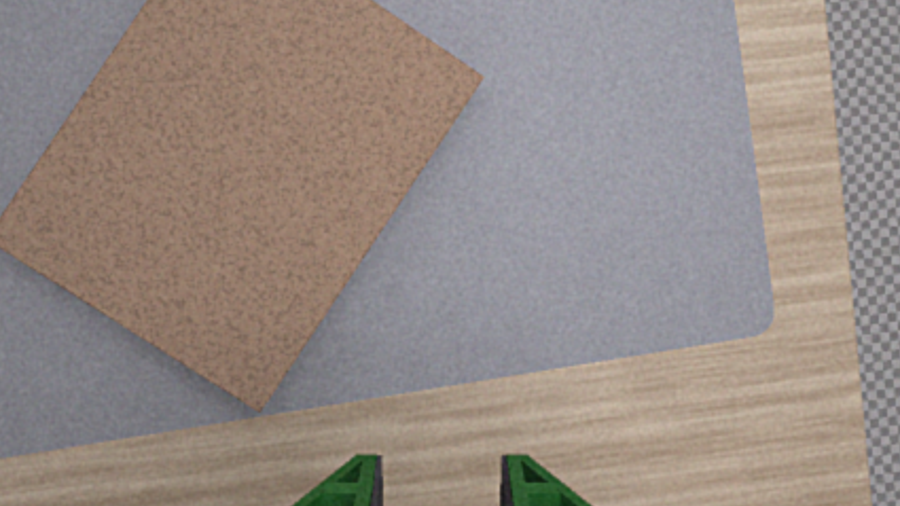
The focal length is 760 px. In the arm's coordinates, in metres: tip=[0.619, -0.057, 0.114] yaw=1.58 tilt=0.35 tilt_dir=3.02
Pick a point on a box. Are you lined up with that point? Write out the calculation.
Box: at (236, 155)
Spot straight below the gripper: (423, 325)
Gap right in the picture: about -0.066 m
Gap up in the picture: about 0.065 m
Picture right, in the arm's axes = (cos(yaw), sin(yaw)) = (cos(1.58), sin(1.58)) = (-0.009, 1.000)
Picture up, in the arm's axes = (-sin(yaw), cos(yaw)) = (-1.000, -0.009)
Move = gap right * picture right + gap up * picture up = -0.066 * (-0.009, 1.000) + 0.065 * (-1.000, -0.009) = (-0.064, -0.067) m
Goal = tip + move = (0.619, -0.057) + (-0.064, -0.067) = (0.555, -0.124) m
Distance to move = sqrt((-0.064)^2 + (-0.067)^2) = 0.093 m
Lined up (within 0.02 m)? 0.093 >= 0.02, so no
